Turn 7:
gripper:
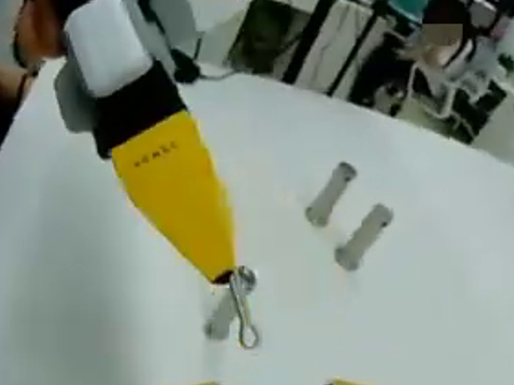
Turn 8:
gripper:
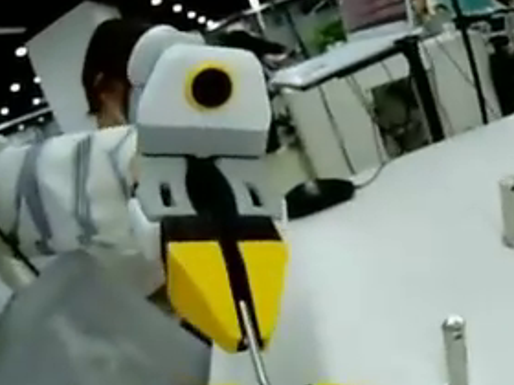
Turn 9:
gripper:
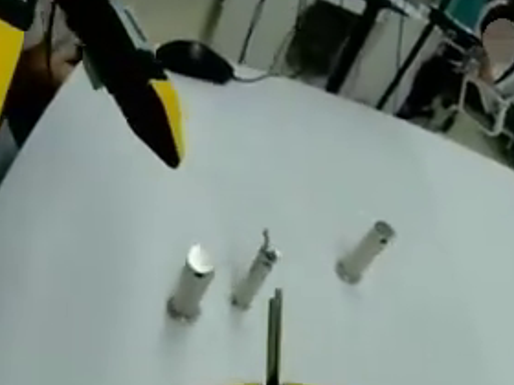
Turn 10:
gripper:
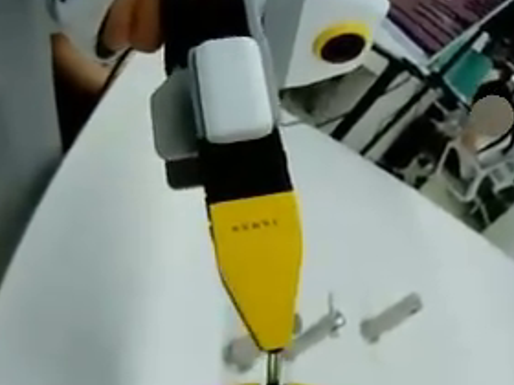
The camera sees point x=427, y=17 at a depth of 68 cm.
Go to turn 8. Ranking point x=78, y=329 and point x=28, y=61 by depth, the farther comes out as point x=28, y=61.
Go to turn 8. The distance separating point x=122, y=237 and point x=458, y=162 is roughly 44 cm.
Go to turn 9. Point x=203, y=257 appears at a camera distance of 23 cm.
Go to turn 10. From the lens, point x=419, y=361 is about 37 cm away.
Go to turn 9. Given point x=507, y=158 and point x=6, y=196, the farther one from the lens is point x=507, y=158.
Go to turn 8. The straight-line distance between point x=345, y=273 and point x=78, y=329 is 26 cm.
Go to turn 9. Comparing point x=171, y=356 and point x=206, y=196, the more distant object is point x=206, y=196.
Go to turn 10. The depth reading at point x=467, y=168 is 209 cm.
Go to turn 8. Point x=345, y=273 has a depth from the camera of 38 cm.
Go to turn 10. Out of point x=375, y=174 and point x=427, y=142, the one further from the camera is point x=427, y=142.
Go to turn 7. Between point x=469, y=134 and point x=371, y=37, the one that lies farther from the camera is point x=469, y=134.
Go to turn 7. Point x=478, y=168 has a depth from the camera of 72 cm.
